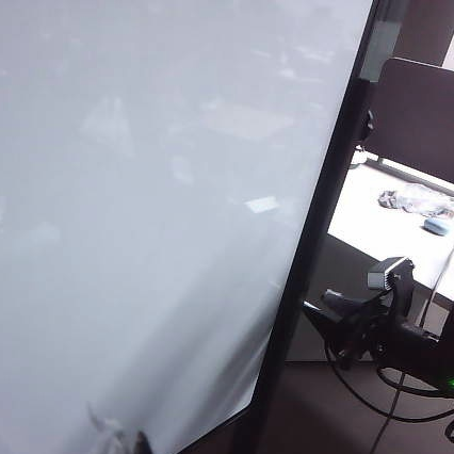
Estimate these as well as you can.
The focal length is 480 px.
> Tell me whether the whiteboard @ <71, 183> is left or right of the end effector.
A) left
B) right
A
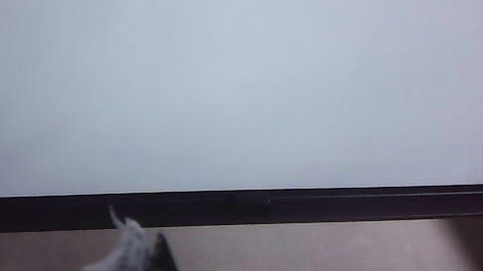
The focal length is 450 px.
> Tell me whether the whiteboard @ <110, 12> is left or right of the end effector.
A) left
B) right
A
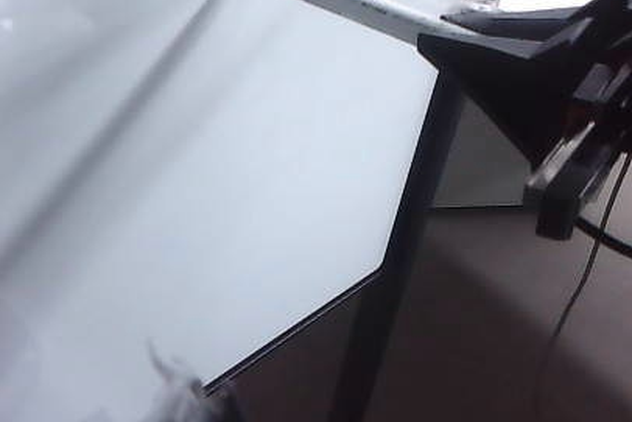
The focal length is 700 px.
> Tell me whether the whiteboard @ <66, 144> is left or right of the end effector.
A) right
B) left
B
